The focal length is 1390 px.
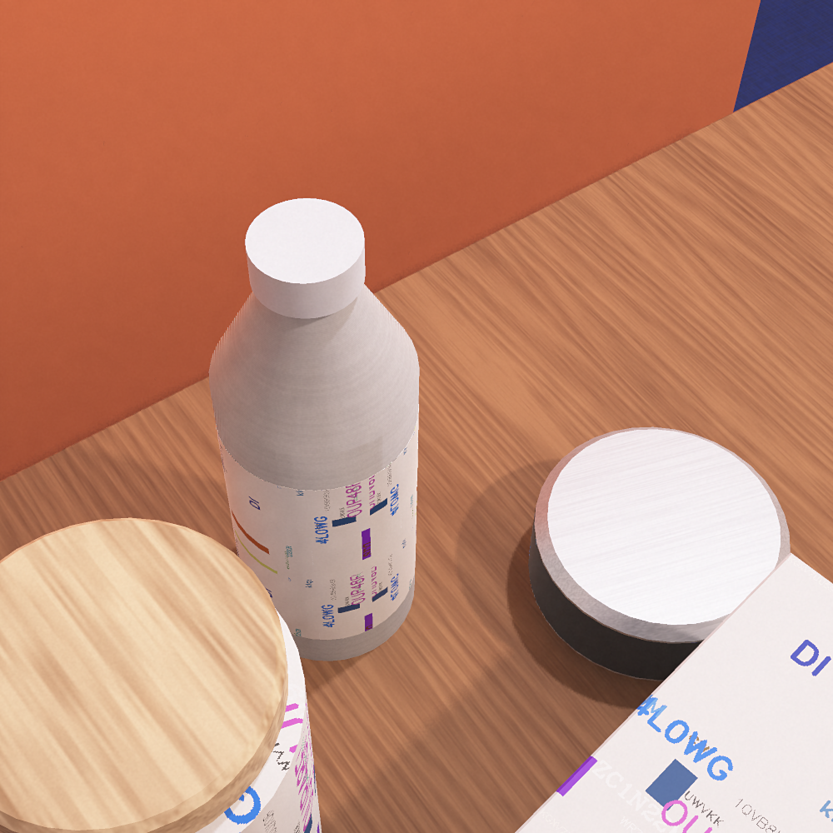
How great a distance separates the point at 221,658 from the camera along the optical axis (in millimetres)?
309

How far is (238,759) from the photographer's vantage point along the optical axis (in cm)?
29.5

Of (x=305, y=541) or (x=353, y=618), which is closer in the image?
(x=305, y=541)

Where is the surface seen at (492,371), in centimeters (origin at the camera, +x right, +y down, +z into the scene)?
(3.0, -1.7, 54.6)

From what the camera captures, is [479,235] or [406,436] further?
[479,235]

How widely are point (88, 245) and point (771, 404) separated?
34.6 centimetres

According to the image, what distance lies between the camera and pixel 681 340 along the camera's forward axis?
55.7 centimetres

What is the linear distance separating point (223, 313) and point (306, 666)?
0.359 metres

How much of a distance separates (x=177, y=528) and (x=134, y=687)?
42 millimetres

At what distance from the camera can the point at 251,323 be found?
36.7 cm

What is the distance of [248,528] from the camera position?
42.0cm

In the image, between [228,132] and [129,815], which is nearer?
[129,815]

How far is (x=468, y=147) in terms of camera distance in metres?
0.819

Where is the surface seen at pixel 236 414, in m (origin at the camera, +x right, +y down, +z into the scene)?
(-0.049, -0.001, 0.378)

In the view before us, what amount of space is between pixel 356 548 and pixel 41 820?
15.0cm

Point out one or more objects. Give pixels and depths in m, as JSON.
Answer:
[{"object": "can", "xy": [650, 546], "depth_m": 0.457}]

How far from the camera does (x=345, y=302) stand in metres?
0.354

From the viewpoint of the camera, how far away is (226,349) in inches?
15.01
